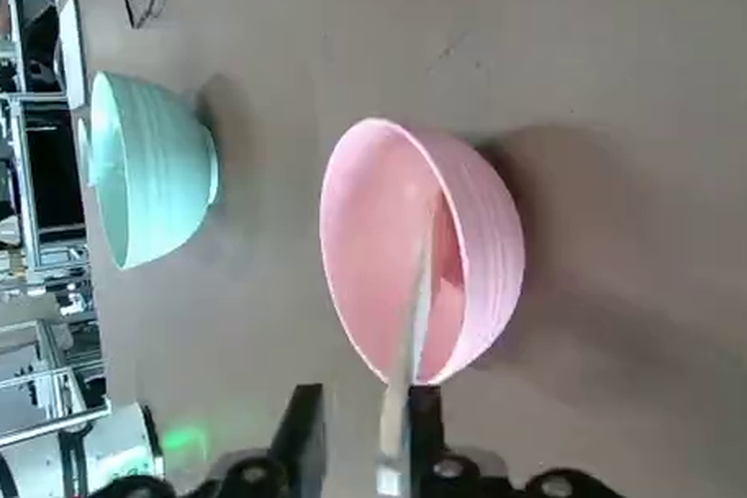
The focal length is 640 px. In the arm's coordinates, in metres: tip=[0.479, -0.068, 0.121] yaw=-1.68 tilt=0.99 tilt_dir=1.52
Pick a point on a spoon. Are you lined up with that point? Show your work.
Spoon: pixel (411, 318)
Going straight down, the gripper lands at: (678, 309)
Offset right in the image ≈ -0.064 m
Offset up in the image ≈ -0.007 m
Image right, in the arm's axes = (cos(yaw), sin(yaw)) = (cos(-1.68), sin(-1.68)) = (-0.109, -0.994)
Image up, in the arm's axes = (-sin(yaw), cos(yaw)) = (0.994, -0.109)
Move = offset right × image right + offset up × image up = -0.064 × (-0.109, -0.994) + (-0.007) × (0.994, -0.109) = (0.000, 0.064) m
Goal = tip + move = (0.479, -0.068) + (0.000, 0.064) = (0.479, -0.004) m
Length of the move = √(0.000² + 0.064²) = 0.064 m
Lined up (within 0.02 m)? 0.064 ≥ 0.02, so no
